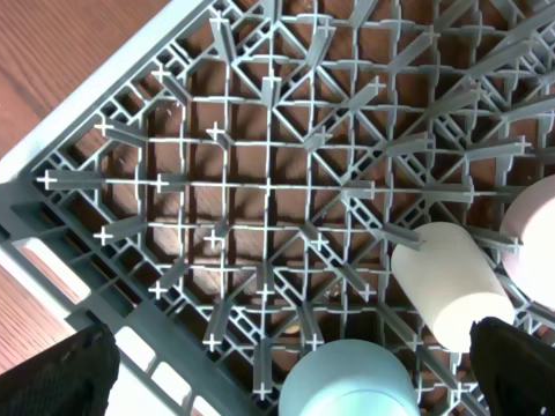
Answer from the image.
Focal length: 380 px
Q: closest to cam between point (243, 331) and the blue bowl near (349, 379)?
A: blue bowl near (349, 379)
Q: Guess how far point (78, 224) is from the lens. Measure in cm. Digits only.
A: 34.0
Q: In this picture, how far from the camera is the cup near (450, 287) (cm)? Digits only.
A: 26.3
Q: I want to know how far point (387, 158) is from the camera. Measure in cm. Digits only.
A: 34.2
